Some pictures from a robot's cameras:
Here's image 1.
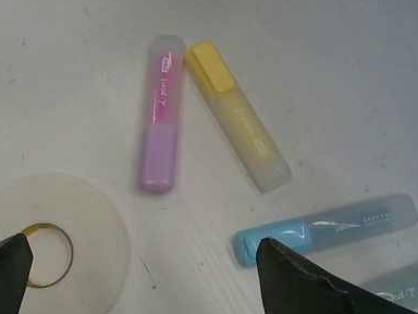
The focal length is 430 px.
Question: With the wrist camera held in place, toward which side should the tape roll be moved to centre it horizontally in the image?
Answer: right

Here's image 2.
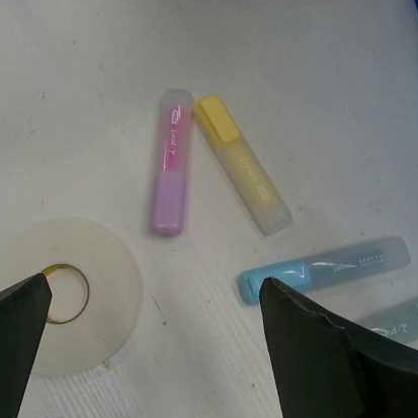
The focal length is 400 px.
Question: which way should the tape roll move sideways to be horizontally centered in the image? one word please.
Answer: right

